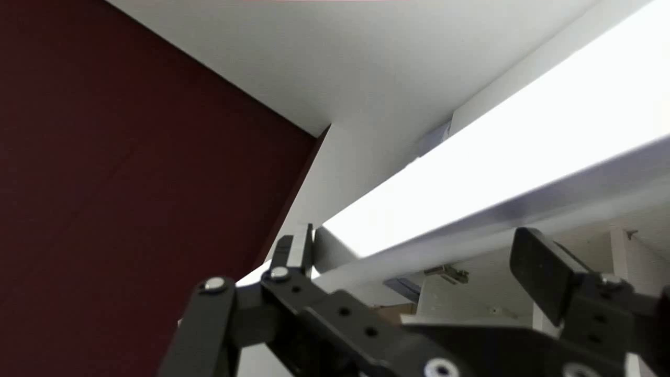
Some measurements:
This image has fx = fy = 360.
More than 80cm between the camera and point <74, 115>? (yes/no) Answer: yes
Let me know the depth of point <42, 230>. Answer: about 108.6cm
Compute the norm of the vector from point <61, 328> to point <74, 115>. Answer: about 69.5cm
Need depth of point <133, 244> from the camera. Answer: about 118.1cm
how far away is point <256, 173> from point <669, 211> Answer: about 124.3cm
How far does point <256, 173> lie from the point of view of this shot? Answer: about 147.2cm
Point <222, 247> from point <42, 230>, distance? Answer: about 53.4cm
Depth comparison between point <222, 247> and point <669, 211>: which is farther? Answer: point <222, 247>
